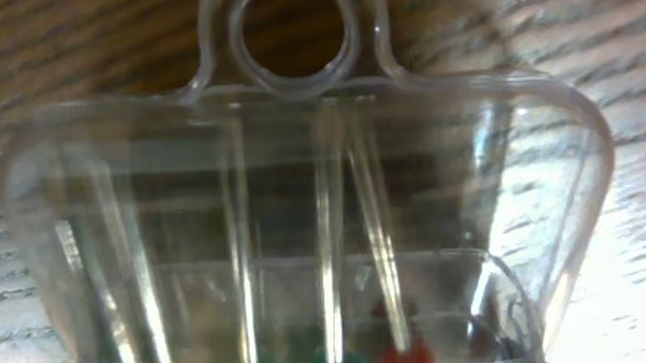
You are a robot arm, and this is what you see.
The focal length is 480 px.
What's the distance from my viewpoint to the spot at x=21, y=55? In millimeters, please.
It's roughly 65 millimeters from the lens.
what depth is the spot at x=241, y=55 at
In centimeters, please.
About 6.8 centimeters from the camera.
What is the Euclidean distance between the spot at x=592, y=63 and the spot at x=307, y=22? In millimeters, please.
About 42 millimeters.
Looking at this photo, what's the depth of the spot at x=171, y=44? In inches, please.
It's roughly 2.6 inches from the lens.
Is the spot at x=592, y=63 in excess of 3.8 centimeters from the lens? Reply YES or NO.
YES
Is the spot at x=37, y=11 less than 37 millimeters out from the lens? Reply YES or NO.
NO
